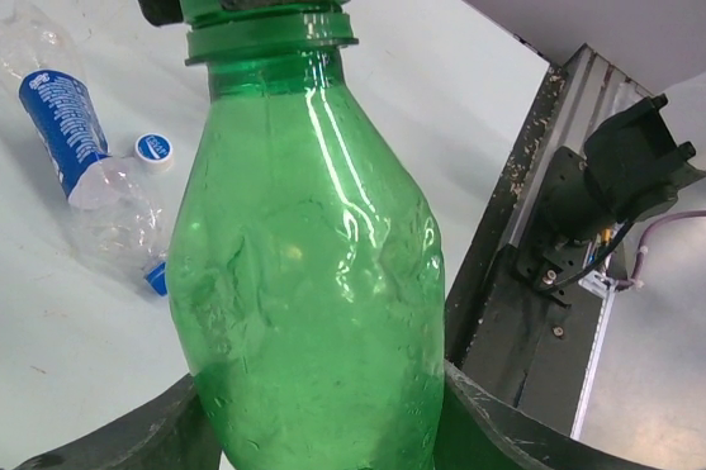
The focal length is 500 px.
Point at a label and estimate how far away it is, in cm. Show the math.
Pixel: (56, 100)
Edges: (42, 70), (88, 166)
Apparent span = sqrt((88 - 42)^2 + (166 - 70)^2) = 106 px
Actual span ≈ 7.4 cm
Depth = focal length * actual span / apparent span = 500 * 7.4 / 106 = 34.9 cm
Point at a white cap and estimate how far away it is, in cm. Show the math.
Pixel: (151, 148)
Edges: (140, 137), (169, 166)
Apparent span = sqrt((169 - 140)^2 + (166 - 137)^2) = 41 px
Actual span ≈ 3.2 cm
Depth = focal length * actual span / apparent span = 500 * 3.2 / 41 = 39.0 cm
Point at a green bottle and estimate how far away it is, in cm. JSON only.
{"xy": [307, 260], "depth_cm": 9.8}
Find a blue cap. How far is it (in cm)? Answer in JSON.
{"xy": [155, 278], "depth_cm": 35.5}
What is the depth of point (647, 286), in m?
0.541
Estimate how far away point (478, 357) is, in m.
0.439
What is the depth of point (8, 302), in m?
0.338
